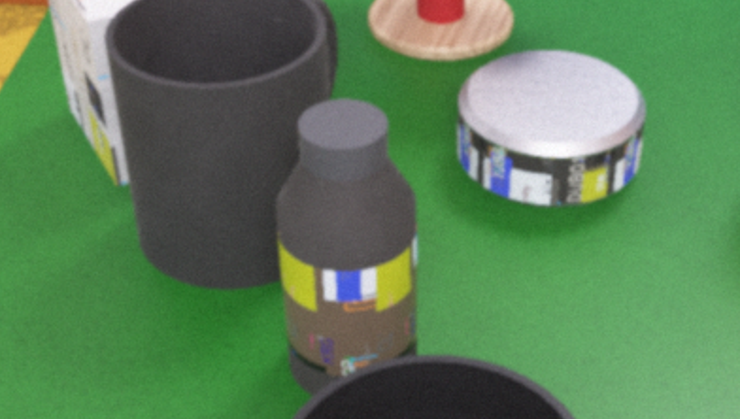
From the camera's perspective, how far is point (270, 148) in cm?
51.9

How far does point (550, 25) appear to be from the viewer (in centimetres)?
72.2

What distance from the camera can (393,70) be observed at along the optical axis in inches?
27.08

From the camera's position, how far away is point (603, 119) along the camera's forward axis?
0.587m

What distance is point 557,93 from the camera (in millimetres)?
604

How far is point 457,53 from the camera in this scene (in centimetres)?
69.0

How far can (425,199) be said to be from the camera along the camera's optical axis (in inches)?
23.68

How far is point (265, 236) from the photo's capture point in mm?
543

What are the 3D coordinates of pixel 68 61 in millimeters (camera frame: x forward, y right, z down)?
(628, -136, -67)

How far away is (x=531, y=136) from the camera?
577 mm

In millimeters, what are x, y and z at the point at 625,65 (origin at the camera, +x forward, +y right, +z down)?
(689, 132, -75)

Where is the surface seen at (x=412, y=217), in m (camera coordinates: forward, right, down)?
(0.468, 0.015, 0.003)
